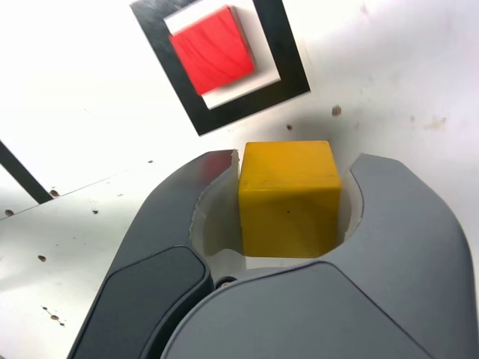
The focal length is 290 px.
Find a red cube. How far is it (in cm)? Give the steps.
Pixel: (210, 48)
Edges: (184, 67), (242, 38)
Size in pixels = sqrt((242 - 184)^2 + (67 - 38)^2) = 65 px
Actual size: about 4.0 cm
Depth = focal length * actual size / size in pixels = 290 * 4.0 / 65 = 17.8 cm
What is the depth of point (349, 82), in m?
0.218
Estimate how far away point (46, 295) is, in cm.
37.6
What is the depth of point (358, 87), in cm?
22.0
